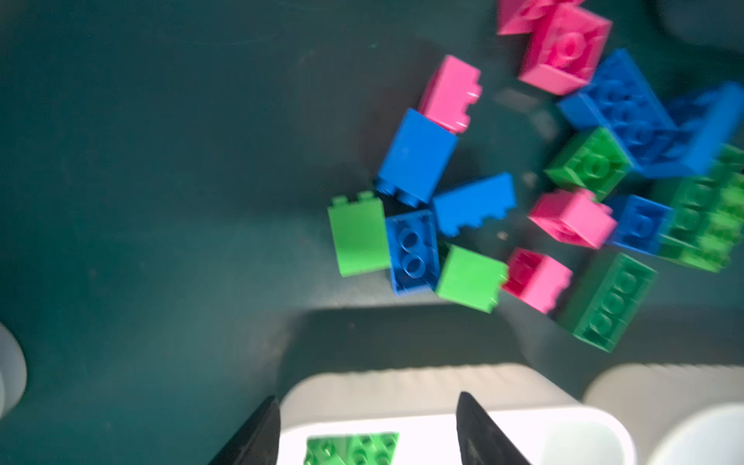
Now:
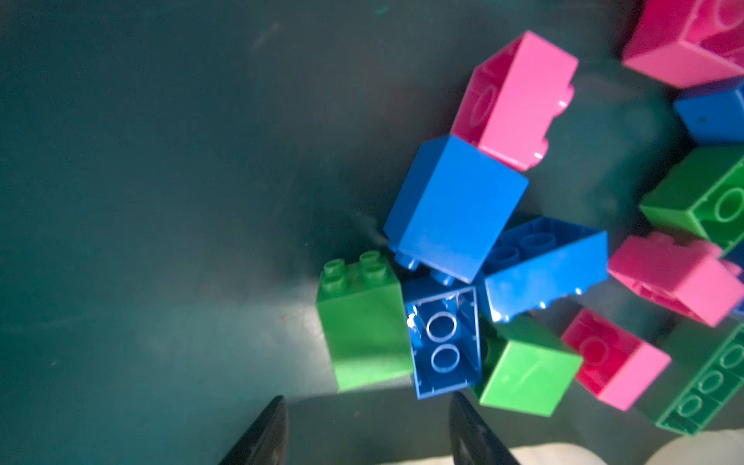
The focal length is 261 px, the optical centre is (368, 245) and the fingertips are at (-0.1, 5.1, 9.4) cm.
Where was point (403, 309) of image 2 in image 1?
[383, 220]
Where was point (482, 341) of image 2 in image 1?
[439, 256]
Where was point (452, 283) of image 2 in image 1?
[417, 205]
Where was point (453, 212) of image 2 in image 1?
[413, 155]
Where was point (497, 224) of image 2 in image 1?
[439, 163]
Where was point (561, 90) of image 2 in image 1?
[470, 86]
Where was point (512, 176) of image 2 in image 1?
[448, 135]
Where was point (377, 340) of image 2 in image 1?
[366, 240]
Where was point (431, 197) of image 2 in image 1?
[400, 144]
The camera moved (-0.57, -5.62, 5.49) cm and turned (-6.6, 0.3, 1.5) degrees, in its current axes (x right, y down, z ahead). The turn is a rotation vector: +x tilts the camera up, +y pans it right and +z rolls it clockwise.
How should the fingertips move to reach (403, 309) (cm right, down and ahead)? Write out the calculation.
Same point in image 1: (383, 220)
Lens distortion: small
With the camera's turn undone = (383, 220) rotated by (6.6, -0.3, -1.5) degrees = (381, 189)
Shift in y = 189 - 309 = -120 px
Pixels from centre = 189 - 245 = -56 px
Depth = (focal length * move down - pixels from centre * move ahead) / shift = (261 * (-5.62) - (-56) * 5.49) / (-120) = (-1466.82 - (-307.44)) / (-120) = -1159.38 / (-120) = 9.7 cm
Right of the camera ≈ 1.3 cm
Down from the camera ≈ 2.2 cm
Offset = (right, down, depth) - fingertips = (1.3, 2.2, 9.7) - (-0.1, 5.1, 9.4) = (1.4, -2.9, 0.3) cm
Is that point where the fingertips would close? no
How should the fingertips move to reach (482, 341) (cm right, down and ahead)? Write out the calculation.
Same point in image 1: (439, 256)
Lens distortion: small
With the camera's turn undone = (439, 256) rotated by (6.6, -0.3, -1.5) degrees = (438, 224)
Shift in y = 224 - 341 = -117 px
Pixels from centre = 224 - 245 = -21 px
Depth = (focal length * move down - pixels from centre * move ahead) / shift = (261 * (-5.62) - (-21) * 5.49) / (-117) = (-1466.82 - (-115.29)) / (-117) = -1351.53 / (-117) = 11.6 cm
Right of the camera ≈ 5.1 cm
Down from the camera ≈ 4.0 cm
Offset = (right, down, depth) - fingertips = (5.1, 4.0, 11.6) - (-0.1, 5.1, 9.4) = (5.2, -1.1, 2.2) cm
Is that point where the fingertips would close? no
